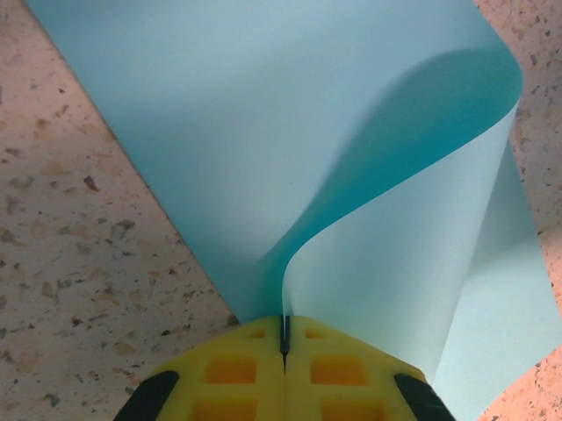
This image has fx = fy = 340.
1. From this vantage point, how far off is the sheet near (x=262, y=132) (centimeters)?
Maybe 8.4 cm.
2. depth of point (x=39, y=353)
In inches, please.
That's 3.1 in.
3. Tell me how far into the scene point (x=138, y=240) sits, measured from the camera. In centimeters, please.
Its depth is about 8.0 cm.
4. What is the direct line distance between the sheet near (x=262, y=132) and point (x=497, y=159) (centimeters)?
My estimate is 7.6 cm.
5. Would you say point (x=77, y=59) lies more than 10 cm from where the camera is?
nope
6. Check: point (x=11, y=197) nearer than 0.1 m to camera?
yep
